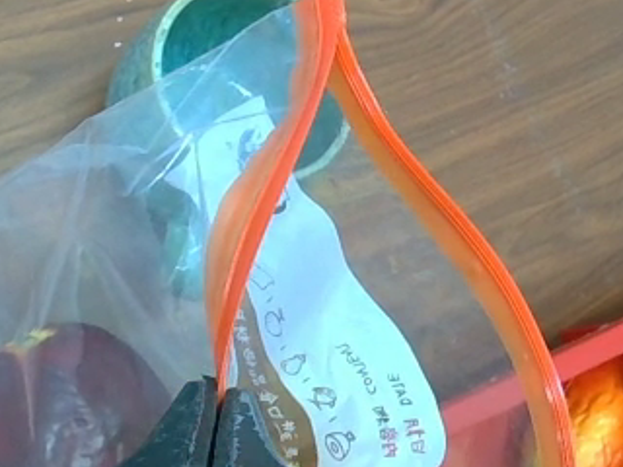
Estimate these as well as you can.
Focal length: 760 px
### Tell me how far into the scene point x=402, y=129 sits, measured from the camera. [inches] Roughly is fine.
Approximately 18 inches.

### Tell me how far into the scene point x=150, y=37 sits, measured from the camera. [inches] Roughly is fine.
Approximately 12 inches.

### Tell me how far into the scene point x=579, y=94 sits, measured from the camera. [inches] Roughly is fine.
Approximately 21 inches.

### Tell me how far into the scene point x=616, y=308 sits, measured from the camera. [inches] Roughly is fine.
Approximately 20 inches.

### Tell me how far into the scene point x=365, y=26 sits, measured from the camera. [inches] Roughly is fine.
Approximately 18 inches.

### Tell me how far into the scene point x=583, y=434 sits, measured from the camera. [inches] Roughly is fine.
Approximately 16 inches.

